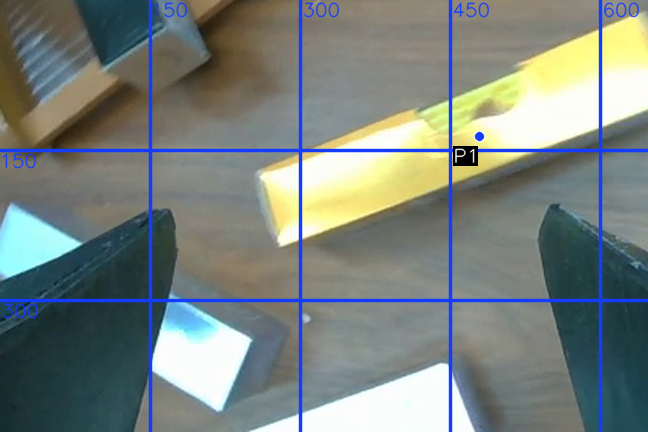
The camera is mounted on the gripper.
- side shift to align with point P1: Right by 52 mm.
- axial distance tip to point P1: 98 mm.
